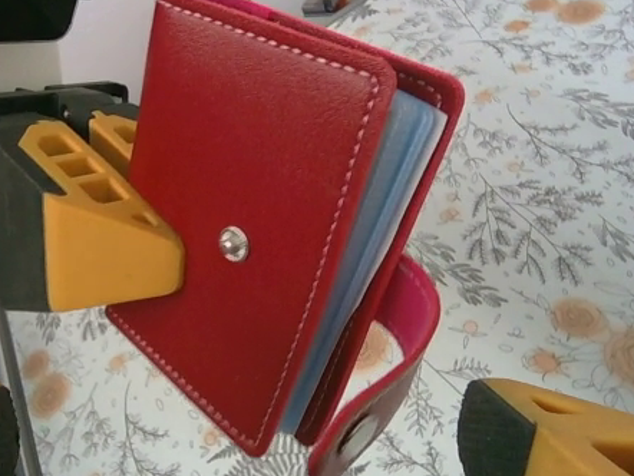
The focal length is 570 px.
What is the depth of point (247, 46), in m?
0.121
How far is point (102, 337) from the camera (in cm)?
50.5
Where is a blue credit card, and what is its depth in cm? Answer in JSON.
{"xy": [413, 129], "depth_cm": 11.2}
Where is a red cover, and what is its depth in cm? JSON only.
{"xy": [267, 105], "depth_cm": 12.1}
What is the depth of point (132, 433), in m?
0.428
